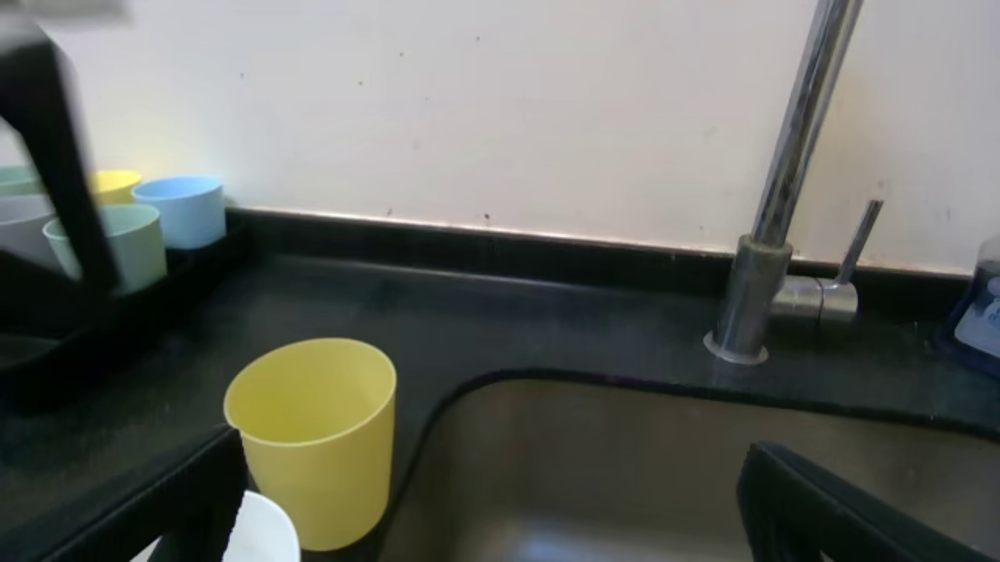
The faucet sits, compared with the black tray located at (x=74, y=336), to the right in the photo.
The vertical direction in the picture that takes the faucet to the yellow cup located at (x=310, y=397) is down.
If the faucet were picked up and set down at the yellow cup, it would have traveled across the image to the left.
